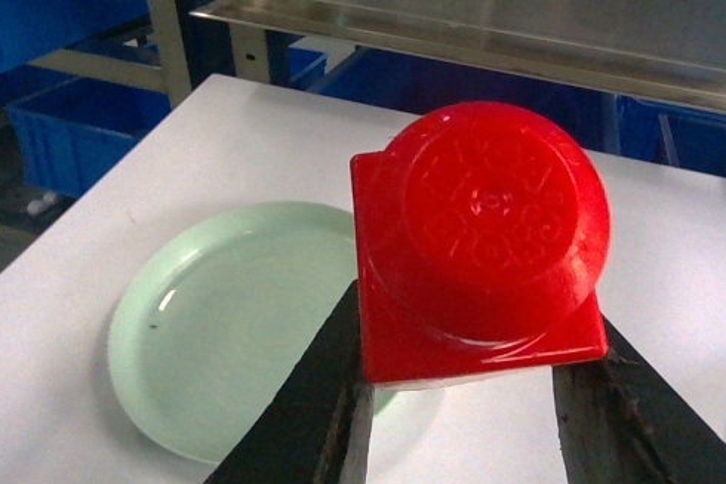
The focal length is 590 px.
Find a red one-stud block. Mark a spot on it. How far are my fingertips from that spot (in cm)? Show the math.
Where the fingertips would meet: pixel (458, 297), depth ≈ 10.1 cm
Red one-stud block: pixel (483, 227), depth ≈ 6.8 cm
Forward = object depth − fingertip depth = 6.8 − 10.1 = -3.3 cm
Right of the fingertips ≈ 0.0 cm
Down from the fingertips ≈ -1.6 cm
Total distance = √(forward² + right² + down²) = √((-3.3)² + 0.0² + (-1.6)²) = 3.7 cm
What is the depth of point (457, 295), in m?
0.065
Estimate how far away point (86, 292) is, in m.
0.375
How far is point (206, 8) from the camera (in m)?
0.532
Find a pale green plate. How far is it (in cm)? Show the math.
Position in the image: (224, 310)
Opposite edges: (141, 429), (295, 203)
Apparent span = √((295 − 141)² + (429 − 203)²) = 273 px
Physical span ≈ 17.1 cm
Depth = focal length × physical span / apparent span = 590 × 17.1 / 273 = 37.0 cm
